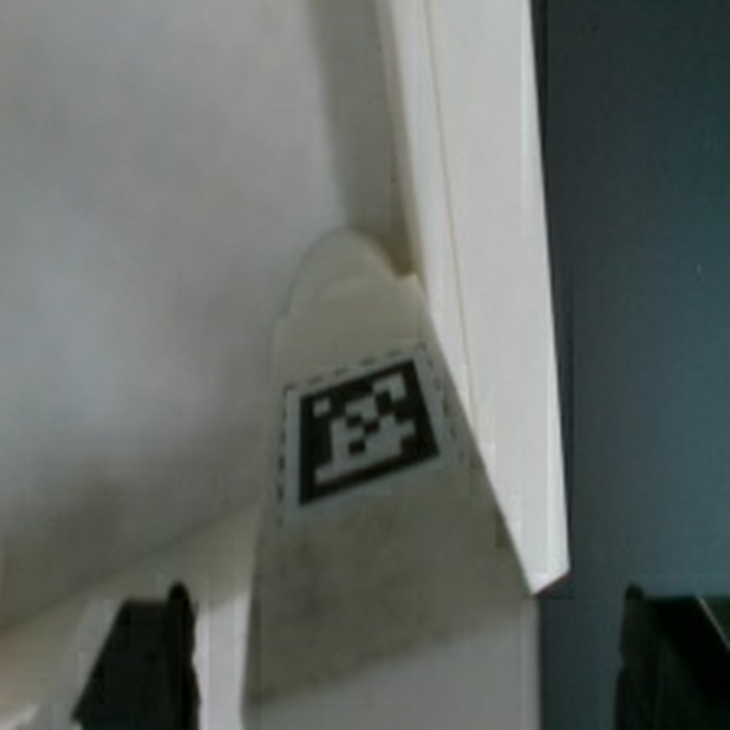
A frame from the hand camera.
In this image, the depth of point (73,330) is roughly 5.2 in.
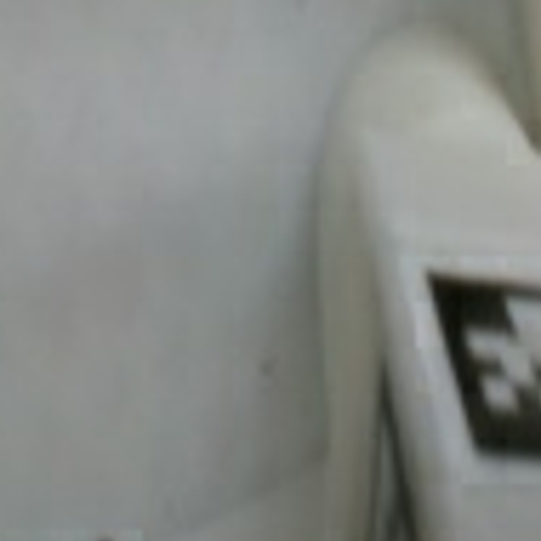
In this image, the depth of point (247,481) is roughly 5.8 in.
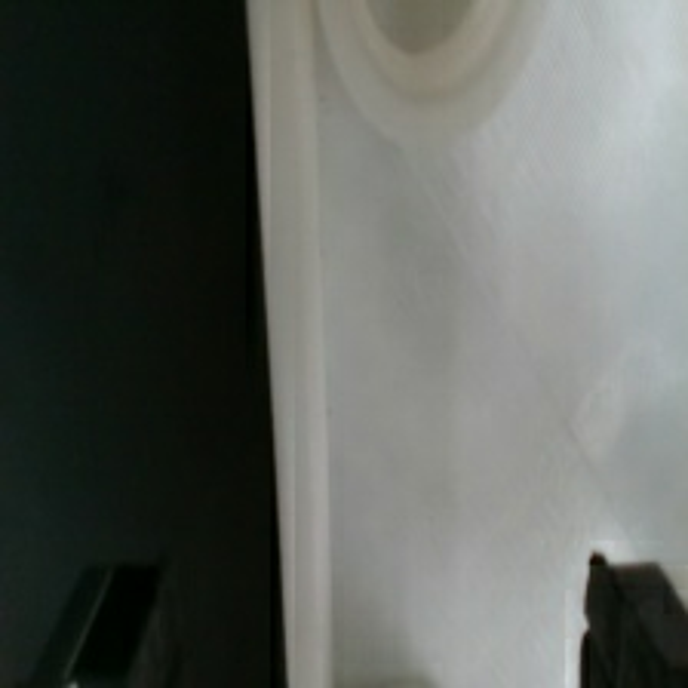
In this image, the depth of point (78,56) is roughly 3.9 in.
